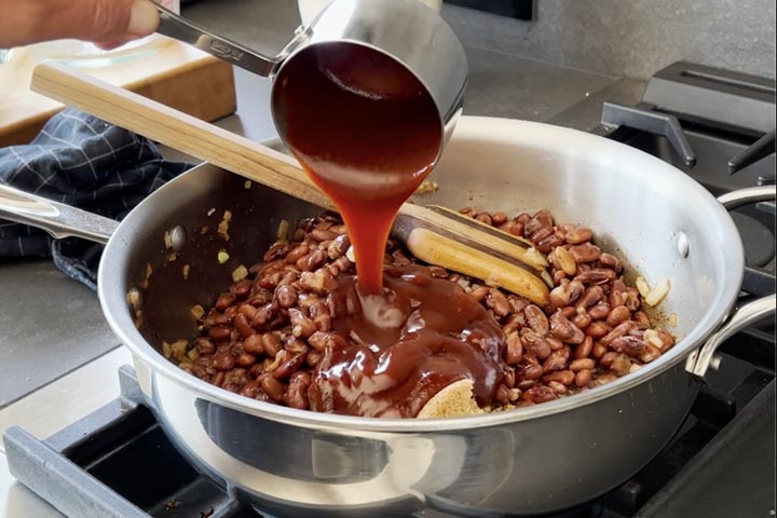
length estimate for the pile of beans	0.226 meters
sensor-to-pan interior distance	0.760 meters
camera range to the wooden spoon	0.691 meters
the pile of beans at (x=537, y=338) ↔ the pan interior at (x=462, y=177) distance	0.120 meters
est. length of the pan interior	0.294 meters
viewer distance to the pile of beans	0.673 meters
